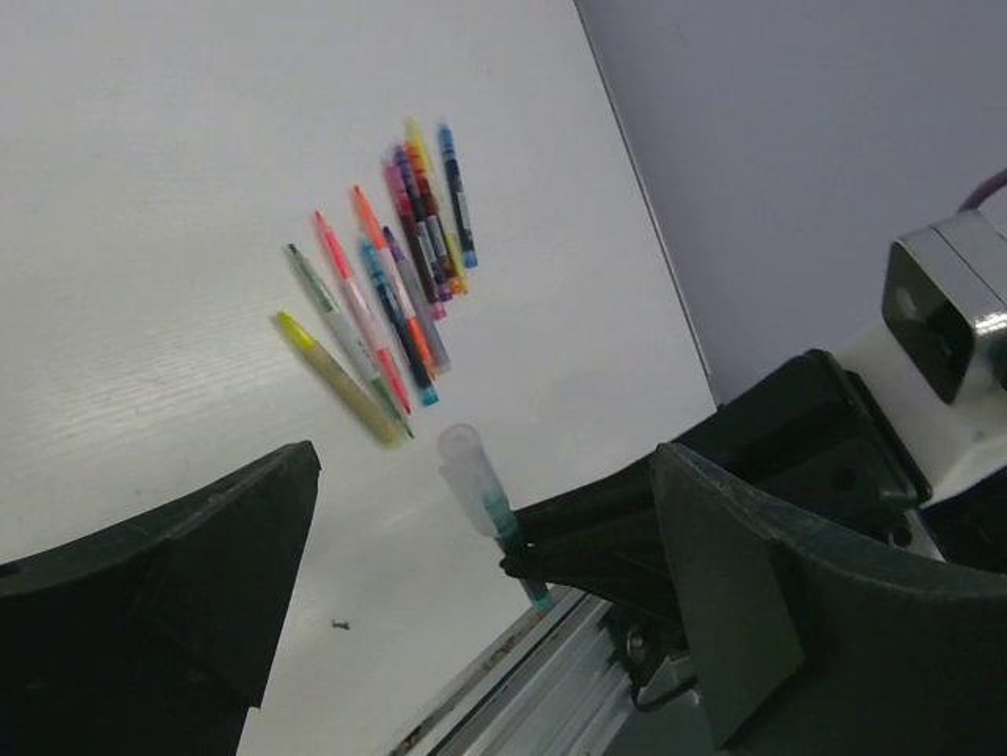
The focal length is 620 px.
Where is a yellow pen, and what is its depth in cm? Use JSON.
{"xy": [365, 408], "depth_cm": 37.1}
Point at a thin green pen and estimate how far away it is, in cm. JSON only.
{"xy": [348, 334], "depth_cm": 37.1}
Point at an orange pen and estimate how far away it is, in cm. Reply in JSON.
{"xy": [372, 227], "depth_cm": 40.3}
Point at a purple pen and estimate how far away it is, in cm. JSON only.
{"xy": [403, 263], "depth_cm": 41.3}
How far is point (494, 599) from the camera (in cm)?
41.7
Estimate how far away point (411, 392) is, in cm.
40.3
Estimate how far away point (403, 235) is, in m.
0.428
